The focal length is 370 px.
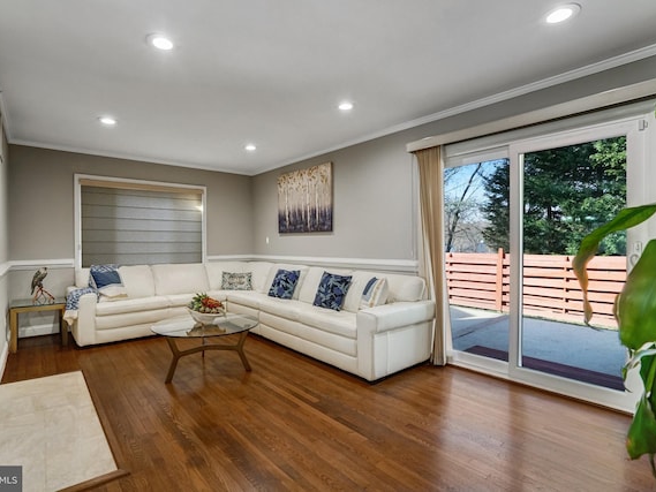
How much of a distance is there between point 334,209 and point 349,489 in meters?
3.51

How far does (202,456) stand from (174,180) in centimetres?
463

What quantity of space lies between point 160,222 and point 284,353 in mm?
3071

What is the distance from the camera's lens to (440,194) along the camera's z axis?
3.67m

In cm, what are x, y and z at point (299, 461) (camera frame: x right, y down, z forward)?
(-17, 121, 206)

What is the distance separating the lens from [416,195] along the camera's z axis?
3.93 meters

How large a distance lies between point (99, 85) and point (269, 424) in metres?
2.97

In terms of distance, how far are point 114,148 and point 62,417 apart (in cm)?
360

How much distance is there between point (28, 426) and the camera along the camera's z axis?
7.80 ft

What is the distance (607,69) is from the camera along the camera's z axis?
2.77 metres

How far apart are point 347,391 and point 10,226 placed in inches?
180

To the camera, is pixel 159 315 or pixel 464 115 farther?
pixel 159 315

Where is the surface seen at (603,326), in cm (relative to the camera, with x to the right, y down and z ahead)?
(216, 64, 300)

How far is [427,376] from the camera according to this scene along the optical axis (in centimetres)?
345

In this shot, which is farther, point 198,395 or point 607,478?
point 198,395

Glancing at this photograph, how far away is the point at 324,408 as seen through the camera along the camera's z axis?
2.71m

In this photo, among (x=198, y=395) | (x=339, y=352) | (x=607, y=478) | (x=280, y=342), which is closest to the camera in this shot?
(x=607, y=478)

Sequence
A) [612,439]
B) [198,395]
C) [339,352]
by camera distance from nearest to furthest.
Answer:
[612,439] → [198,395] → [339,352]

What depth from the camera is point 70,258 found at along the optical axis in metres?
4.83

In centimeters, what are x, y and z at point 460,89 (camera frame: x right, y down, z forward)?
(113, -134, 319)

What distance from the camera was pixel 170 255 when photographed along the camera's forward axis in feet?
18.9

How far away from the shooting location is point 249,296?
4967 mm

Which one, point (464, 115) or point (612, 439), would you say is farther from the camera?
point (464, 115)
